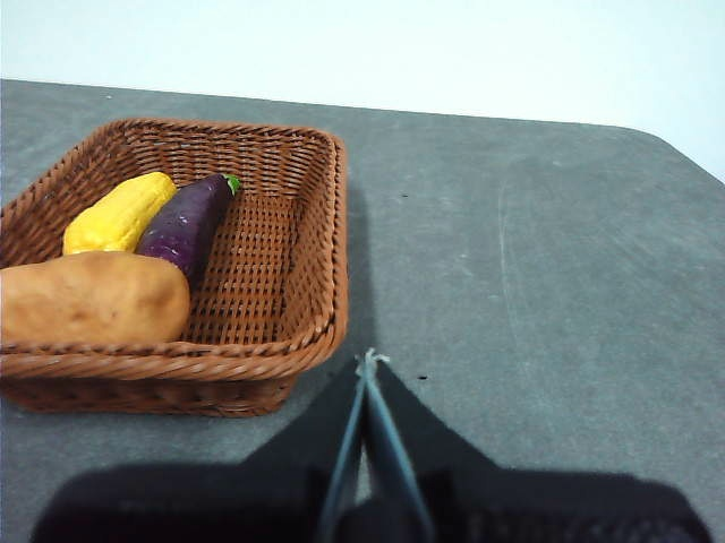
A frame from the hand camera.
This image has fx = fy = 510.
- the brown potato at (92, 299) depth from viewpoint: 219 millimeters.
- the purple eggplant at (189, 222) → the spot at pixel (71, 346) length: 122 millimeters.
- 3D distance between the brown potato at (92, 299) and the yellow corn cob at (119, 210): 106 millimeters.
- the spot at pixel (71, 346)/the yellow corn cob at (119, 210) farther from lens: The yellow corn cob at (119, 210).
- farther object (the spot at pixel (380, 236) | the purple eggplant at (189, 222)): The spot at pixel (380, 236).
